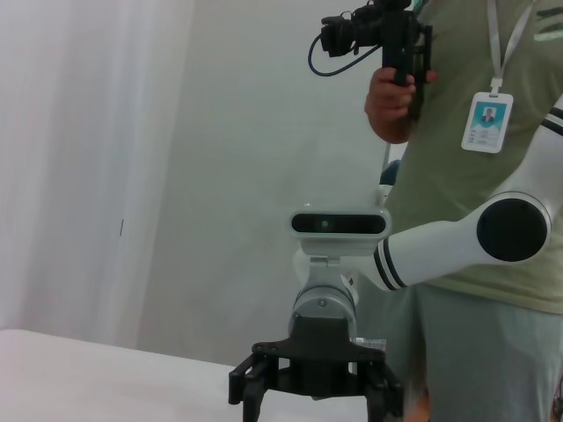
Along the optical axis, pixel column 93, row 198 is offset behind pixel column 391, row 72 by 29.0 cm.
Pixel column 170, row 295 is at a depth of 165.0 cm.
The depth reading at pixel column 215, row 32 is 165.5 cm.
